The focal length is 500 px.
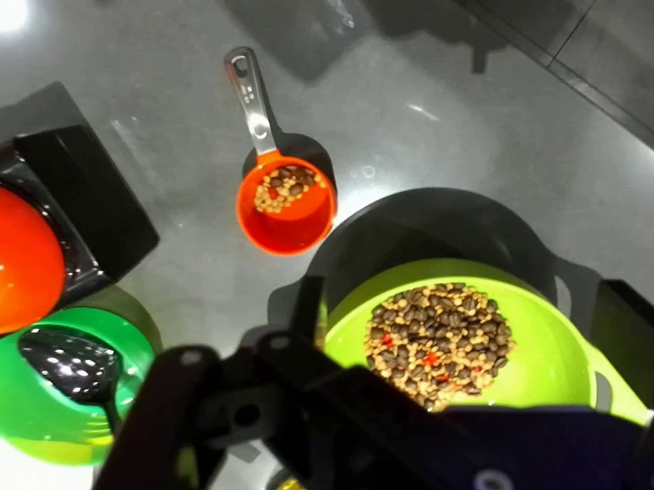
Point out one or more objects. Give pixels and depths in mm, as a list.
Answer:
- small green bowl [1, 387]: 379 mm
- red pot [286, 231]: 349 mm

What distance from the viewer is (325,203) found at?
34.3cm

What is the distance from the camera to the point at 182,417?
0.092 meters

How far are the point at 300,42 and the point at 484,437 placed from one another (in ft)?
0.963

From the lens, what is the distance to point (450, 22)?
31.3cm

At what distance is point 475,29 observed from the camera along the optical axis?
31.3cm

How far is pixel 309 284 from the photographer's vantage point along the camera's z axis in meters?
0.150

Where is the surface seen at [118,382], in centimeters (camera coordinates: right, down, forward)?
(-15.2, 10.2, 38.2)

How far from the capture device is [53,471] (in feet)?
1.461

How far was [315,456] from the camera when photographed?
3.90 inches

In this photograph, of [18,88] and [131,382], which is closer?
[18,88]

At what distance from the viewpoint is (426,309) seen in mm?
359

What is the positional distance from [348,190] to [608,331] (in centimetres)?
23.0

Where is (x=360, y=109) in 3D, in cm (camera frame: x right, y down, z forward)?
(2.3, -9.1, 33.4)

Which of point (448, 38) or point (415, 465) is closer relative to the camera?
point (415, 465)

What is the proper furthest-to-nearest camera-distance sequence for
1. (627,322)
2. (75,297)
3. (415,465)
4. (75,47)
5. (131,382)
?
(131,382)
(75,47)
(75,297)
(627,322)
(415,465)

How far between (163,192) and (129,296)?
0.087 metres

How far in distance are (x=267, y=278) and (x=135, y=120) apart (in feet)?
0.460
